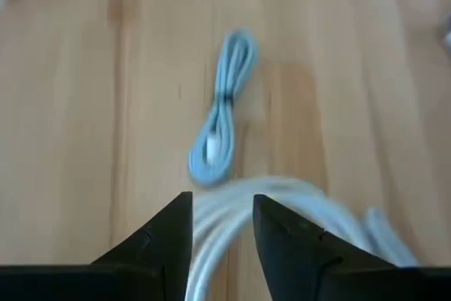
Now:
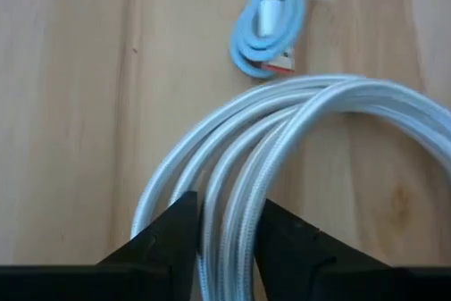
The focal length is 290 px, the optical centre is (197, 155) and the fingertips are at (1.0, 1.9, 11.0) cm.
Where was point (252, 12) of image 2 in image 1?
[201, 143]
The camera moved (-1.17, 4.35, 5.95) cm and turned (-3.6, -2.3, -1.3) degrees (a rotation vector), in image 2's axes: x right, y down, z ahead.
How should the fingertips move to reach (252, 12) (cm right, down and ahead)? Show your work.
Match in image 1: (201, 143)
Lens distortion: small
With the camera's turn undone = (201, 143) rotated by (3.6, 2.3, 1.3) degrees = (213, 125)
Disparity in y = 125 - 12 = 113 px
Pixels from centre = 125 - 155 = -30 px
Depth = (focal length · move down - pixels from centre · move ahead) / disparity = (290 · 4.35 - (-30) · 5.95) / 113 = (1261.5 - (-178.5)) / 113 = 1440 / 113 = 12.7 cm
Right of the camera = (x - centre x) · depth / focal length = (252 - 197) · 12.7 / 290 = 2.4 cm
Down from the camera = (y - centre y) · depth / focal length = (12 - 155) · 12.7 / 290 = -6.3 cm
Offset = (right, down, depth) - fingertips = (2.4, -6.3, 12.7) - (1.0, 1.9, 11.0) = (1.4, -8.2, 1.7) cm
Between the fingers? no
